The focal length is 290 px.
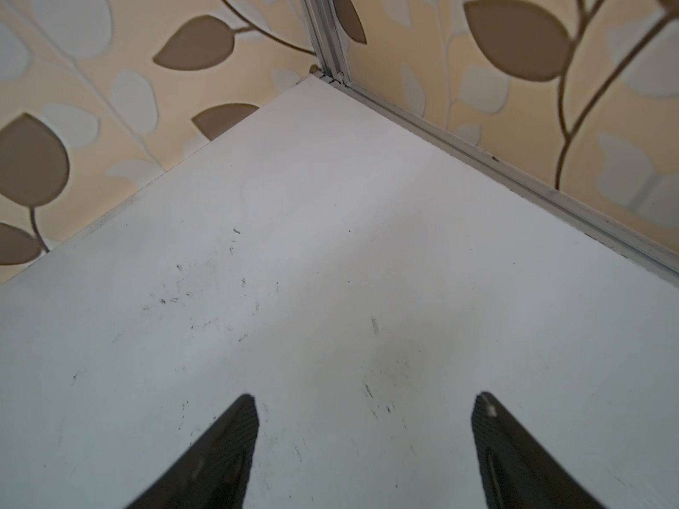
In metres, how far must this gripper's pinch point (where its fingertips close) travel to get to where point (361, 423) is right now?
0.117

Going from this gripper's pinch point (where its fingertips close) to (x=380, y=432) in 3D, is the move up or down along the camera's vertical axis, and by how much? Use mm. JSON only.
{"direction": "down", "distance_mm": 62}

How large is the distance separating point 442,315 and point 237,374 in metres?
0.171

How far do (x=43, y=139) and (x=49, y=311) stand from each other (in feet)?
0.653

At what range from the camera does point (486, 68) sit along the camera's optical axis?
0.277 meters

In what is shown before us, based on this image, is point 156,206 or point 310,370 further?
point 156,206

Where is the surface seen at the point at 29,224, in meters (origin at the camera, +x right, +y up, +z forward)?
(-0.421, 0.039, 0.432)

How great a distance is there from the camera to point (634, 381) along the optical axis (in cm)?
15.7

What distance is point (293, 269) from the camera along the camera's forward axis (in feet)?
0.920

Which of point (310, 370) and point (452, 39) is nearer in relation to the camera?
point (310, 370)

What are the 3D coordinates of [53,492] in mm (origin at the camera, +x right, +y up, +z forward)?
(-219, -172, 248)

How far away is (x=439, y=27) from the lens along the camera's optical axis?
0.296 m

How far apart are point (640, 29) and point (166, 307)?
1.441ft

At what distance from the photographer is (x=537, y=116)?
0.258m

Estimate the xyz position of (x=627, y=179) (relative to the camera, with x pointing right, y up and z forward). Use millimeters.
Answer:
(248, 60, 222)

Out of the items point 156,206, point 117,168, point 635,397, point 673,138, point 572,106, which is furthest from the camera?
point 117,168

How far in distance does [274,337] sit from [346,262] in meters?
0.086

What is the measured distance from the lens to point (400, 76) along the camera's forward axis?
0.395 metres

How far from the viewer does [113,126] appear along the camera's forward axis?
41.4 centimetres

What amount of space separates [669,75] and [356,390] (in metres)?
0.289

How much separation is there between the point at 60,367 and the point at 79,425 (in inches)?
3.02

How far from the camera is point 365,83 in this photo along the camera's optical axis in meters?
0.484

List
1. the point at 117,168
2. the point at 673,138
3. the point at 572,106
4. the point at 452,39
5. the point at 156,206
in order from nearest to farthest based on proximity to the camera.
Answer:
the point at 673,138
the point at 572,106
the point at 452,39
the point at 156,206
the point at 117,168

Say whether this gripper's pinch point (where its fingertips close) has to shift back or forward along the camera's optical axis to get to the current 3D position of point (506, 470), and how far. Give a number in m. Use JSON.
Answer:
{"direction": "back", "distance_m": 0.023}

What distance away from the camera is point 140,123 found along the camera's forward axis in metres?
0.425

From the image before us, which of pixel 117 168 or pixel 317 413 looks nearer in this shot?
pixel 317 413

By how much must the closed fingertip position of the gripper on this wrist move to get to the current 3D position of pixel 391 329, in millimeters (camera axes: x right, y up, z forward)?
(34, -7, 125)
